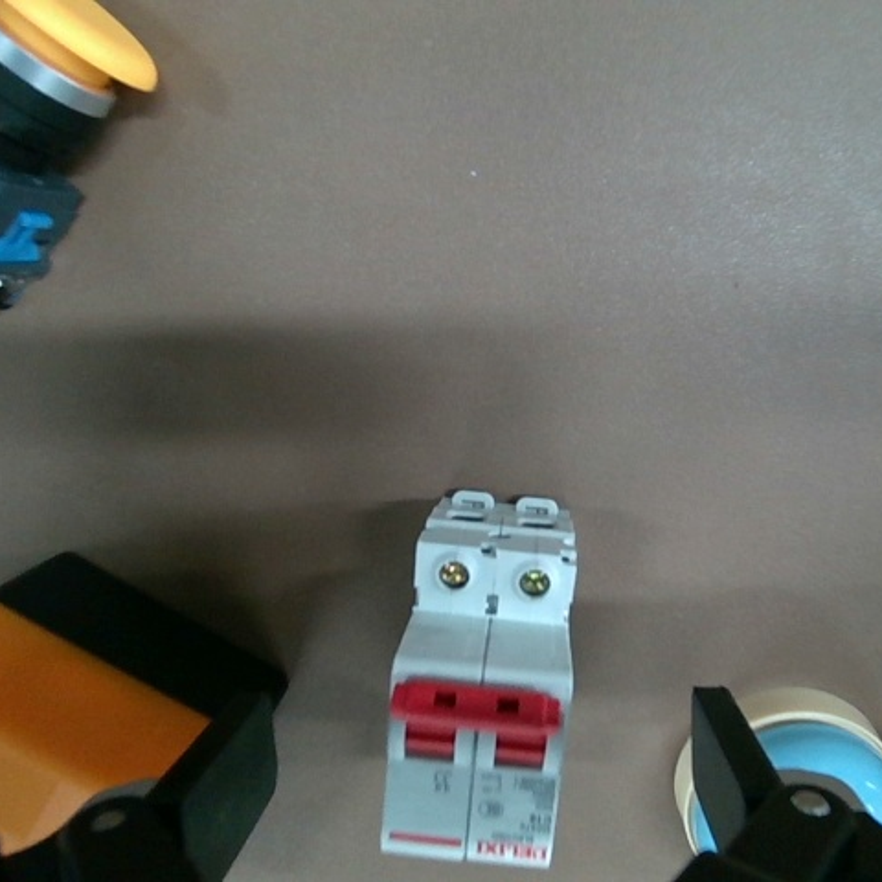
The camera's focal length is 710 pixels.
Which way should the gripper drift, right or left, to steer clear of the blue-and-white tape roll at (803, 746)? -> left
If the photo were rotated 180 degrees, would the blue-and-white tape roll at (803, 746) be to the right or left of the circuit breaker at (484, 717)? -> left
